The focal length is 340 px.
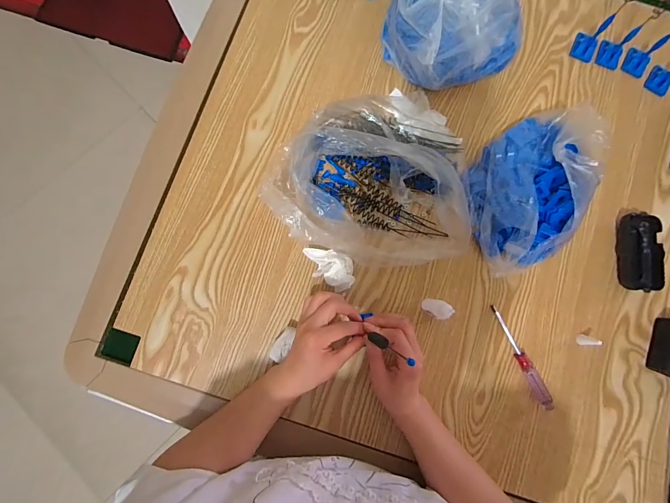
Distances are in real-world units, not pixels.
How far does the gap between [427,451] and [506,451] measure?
138mm

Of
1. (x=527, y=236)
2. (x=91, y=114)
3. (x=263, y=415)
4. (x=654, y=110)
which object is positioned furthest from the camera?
(x=91, y=114)

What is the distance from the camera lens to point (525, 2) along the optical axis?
554mm

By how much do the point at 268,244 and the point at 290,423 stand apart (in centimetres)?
25.3

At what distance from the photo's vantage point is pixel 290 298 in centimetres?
47.2

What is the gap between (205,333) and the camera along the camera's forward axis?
46.0 cm

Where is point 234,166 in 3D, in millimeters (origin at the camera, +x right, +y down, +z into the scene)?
(-149, -126, 495)

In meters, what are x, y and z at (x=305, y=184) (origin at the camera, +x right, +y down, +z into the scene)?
(-0.039, -0.090, 0.449)

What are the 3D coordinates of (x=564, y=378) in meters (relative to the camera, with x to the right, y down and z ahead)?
(0.324, 0.179, 0.474)

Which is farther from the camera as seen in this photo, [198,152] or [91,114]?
[91,114]

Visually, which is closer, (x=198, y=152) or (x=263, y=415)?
(x=263, y=415)

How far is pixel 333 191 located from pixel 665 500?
620 mm

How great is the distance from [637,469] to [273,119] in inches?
28.23

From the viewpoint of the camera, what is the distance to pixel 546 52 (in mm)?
544

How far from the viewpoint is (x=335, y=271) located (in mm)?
470

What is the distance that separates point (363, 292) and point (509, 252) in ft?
0.70

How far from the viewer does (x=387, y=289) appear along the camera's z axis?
481 millimetres

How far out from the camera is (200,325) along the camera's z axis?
461 mm

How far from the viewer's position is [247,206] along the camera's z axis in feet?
1.60

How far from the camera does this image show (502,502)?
392 millimetres

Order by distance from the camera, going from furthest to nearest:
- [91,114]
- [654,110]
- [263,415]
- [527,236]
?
[91,114] > [654,110] > [527,236] > [263,415]

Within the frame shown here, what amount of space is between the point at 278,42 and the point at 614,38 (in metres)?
0.55

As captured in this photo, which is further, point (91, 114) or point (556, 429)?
point (91, 114)
